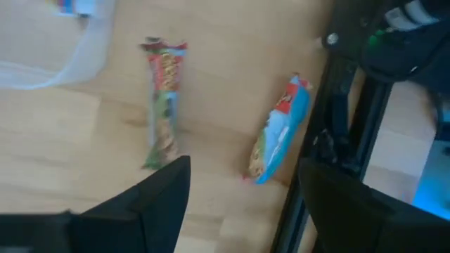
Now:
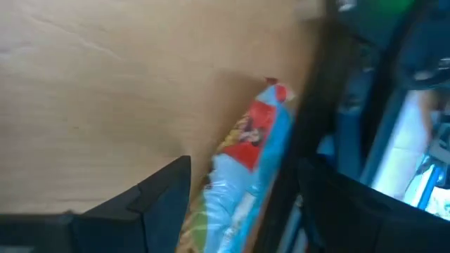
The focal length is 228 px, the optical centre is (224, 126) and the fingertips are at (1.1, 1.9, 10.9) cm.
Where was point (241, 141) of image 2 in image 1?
[282, 101]
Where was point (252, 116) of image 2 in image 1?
[287, 90]
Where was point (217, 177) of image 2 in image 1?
[271, 120]
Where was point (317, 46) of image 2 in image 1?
[325, 64]
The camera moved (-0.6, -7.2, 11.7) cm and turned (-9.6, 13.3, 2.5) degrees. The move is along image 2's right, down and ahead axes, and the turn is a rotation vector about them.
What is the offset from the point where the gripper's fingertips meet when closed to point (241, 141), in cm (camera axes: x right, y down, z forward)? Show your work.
Match in image 1: (282, 101)
Lens distortion: small
With the camera's turn undone = (282, 101) rotated by (9.6, -13.3, -2.5) degrees = (227, 61)
Shift in y = 61 − 141 = -80 px
Pixels from centre = 61 − 126 = -65 px
Depth = (focal length × move down − pixels from centre × move ahead) ÷ shift = (228 × (-7.2) − (-65) × 11.7) ÷ (-80) = (-1641.6 − (-760.5)) ÷ (-80) = -881.1 ÷ (-80) = 11.0 cm
Right of the camera = (x − centre x) × depth ÷ focal length = (241 − 224) × 11.0 ÷ 228 = 0.8 cm
Down from the camera = (y − centre y) × depth ÷ focal length = (141 − 126) × 11.0 ÷ 228 = 0.7 cm
From the fingertips = (right, down, depth) − fingertips = (0.8, 0.7, 11.0) − (1.1, 1.9, 10.9) = (-0.3, -1.2, 0.1) cm
Between the fingers? maybe
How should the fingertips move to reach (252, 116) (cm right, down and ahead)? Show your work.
Match in image 1: (287, 90)
Lens distortion: small
With the camera's turn undone = (287, 90) rotated by (9.6, -13.3, -2.5) degrees = (231, 50)
Shift in y = 50 − 116 = -66 px
Pixels from centre = 50 − 126 = -76 px
Depth = (focal length × move down − pixels from centre × move ahead) ÷ shift = (228 × (-7.2) − (-76) × 11.7) ÷ (-66) = (-1641.6 − (-889.2)) ÷ (-66) = -752.4 ÷ (-66) = 11.4 cm
Right of the camera = (x − centre x) × depth ÷ focal length = (252 − 224) × 11.4 ÷ 228 = 1.4 cm
Down from the camera = (y − centre y) × depth ÷ focal length = (116 − 126) × 11.4 ÷ 228 = -0.5 cm
From the fingertips = (right, down, depth) − fingertips = (1.4, -0.5, 11.4) − (1.1, 1.9, 10.9) = (0.3, -2.4, 0.5) cm
Between the fingers? no
